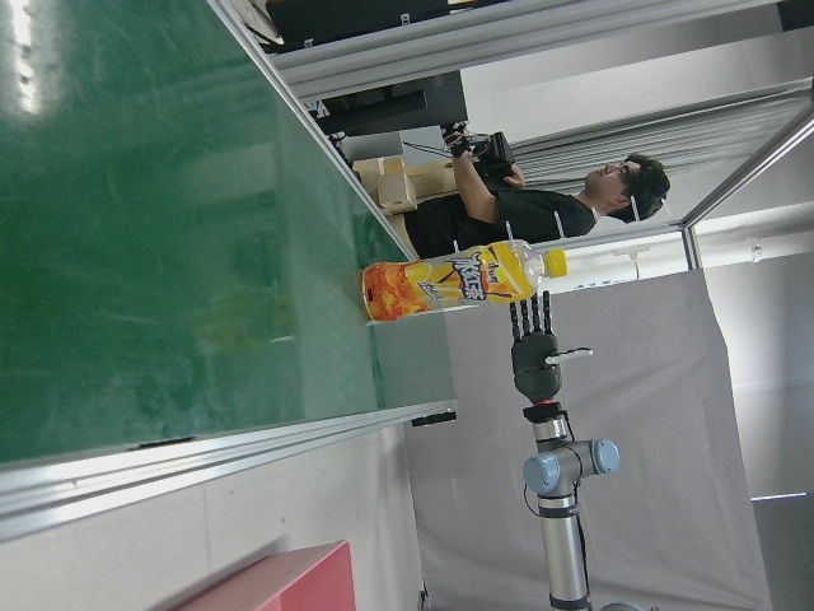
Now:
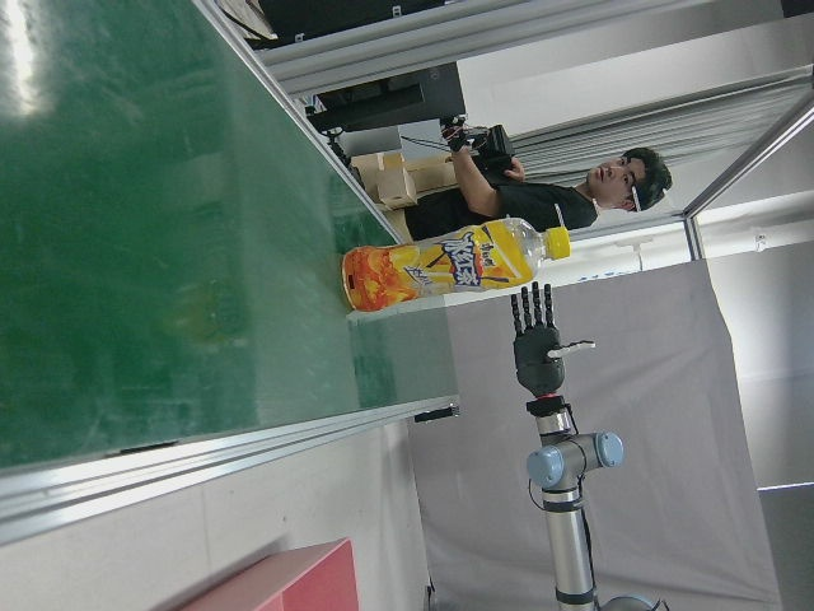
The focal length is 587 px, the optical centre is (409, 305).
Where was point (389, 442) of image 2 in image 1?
[386, 445]
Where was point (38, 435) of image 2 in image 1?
[68, 428]
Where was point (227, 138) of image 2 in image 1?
[241, 142]
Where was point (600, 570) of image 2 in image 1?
[594, 577]
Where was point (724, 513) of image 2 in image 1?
[718, 522]
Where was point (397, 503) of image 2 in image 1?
[393, 507]
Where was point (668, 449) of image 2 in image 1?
[663, 458]
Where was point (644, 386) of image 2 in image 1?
[640, 394]
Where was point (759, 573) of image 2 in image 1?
[752, 582]
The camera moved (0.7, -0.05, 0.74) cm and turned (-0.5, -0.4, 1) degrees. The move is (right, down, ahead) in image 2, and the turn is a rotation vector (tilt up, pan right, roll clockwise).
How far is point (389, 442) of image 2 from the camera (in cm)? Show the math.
Same point in image 1: (386, 445)
Lens distortion: small
With the camera's turn undone = (386, 445) rotated by (0.5, 0.4, -1) degrees = (393, 440)
Disparity in x = 393 − 389 = 4 px, too small to triangulate
Estimated depth ≈ 143.5 cm
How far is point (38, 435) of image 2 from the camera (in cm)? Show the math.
Same point in image 1: (68, 428)
Lens distortion: small
With the camera's turn undone = (68, 428) rotated by (0.5, 0.4, -1) degrees = (76, 428)
Disparity in x = 76 − 38 = 38 px
Pixels from centre = 76 − 409 = -333 px
Depth = (focal length × move right − pixels from centre × move ahead) / disparity = (587 × 0.7 − (-333) × 0.74) / 38 = (410.9 − (-246.42)) / 38 = 657.32 / 38 = 17.3 cm
